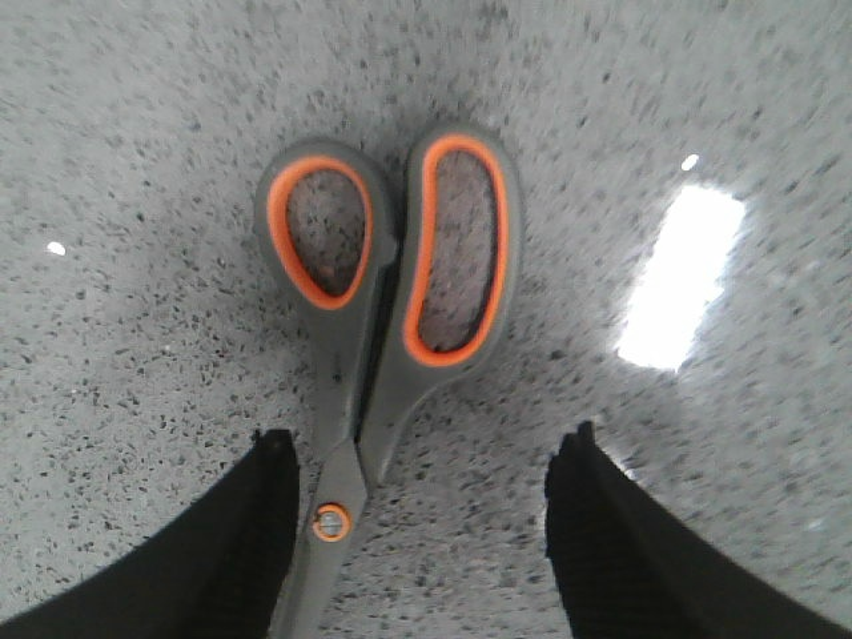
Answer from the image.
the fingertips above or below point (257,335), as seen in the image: below
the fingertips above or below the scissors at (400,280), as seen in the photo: below
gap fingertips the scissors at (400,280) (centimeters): 7.9
